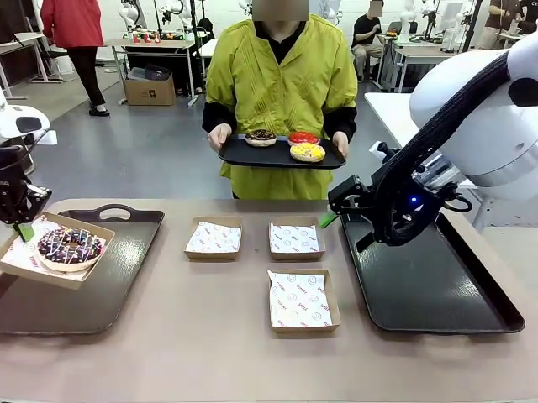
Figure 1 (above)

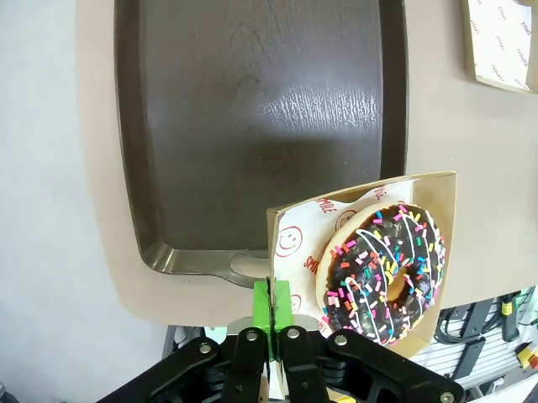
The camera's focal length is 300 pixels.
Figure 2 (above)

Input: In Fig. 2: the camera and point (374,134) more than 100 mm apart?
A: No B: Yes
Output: B
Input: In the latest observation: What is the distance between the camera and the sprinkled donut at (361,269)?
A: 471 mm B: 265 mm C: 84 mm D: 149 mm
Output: D
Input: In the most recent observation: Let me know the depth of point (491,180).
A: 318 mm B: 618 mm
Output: A
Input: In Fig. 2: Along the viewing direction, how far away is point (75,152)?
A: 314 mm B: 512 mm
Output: A
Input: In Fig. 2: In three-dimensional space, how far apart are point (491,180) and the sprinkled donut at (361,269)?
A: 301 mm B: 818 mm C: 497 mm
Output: A
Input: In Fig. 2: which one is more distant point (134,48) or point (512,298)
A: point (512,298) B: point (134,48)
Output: A
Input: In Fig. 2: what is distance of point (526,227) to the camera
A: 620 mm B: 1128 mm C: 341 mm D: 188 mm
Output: C
